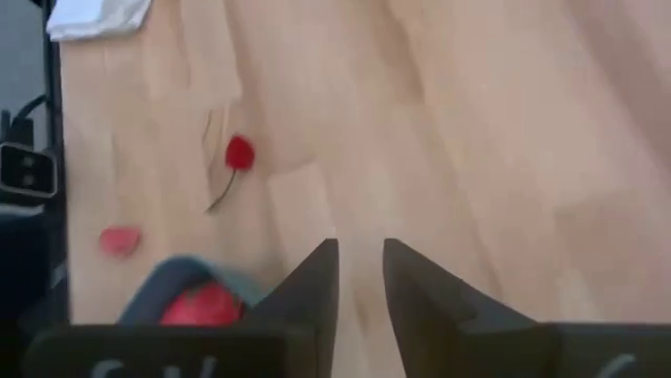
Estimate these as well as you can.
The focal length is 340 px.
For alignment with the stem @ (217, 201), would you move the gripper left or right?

left

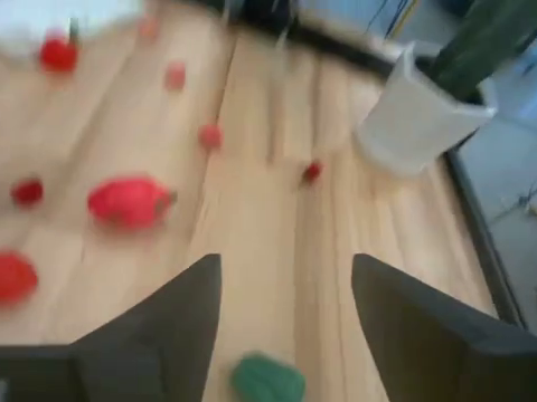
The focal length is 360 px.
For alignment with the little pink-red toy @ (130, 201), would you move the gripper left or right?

left

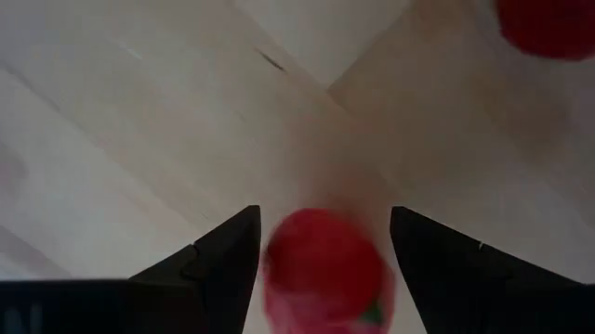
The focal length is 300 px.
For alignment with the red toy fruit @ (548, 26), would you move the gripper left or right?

right

